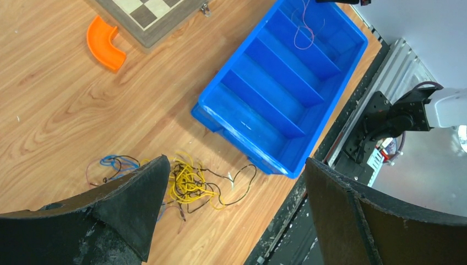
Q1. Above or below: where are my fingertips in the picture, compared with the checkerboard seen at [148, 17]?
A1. Below.

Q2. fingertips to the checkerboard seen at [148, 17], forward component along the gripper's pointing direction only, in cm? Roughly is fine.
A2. 31

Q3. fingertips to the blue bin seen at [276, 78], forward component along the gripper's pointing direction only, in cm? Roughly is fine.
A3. 31

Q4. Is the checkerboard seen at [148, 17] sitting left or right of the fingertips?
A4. left

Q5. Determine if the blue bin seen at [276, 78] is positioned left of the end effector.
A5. No.

